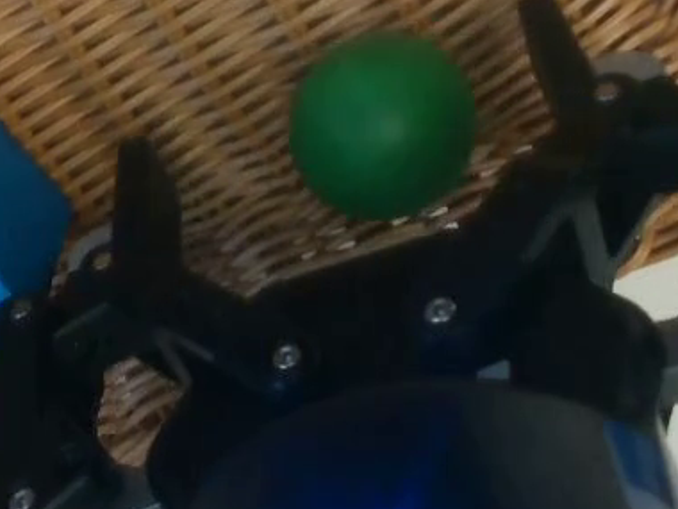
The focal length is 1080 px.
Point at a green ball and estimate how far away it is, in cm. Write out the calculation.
Pixel: (384, 115)
Edges: (383, 33), (383, 218)
Apparent span = 218 − 33 = 185 px
Real span ≈ 4.4 cm
Depth = focal length × real span / apparent span = 1080 × 4.4 / 185 = 25.7 cm
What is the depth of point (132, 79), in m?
0.279
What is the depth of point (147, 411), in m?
0.285
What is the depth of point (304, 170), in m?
0.270
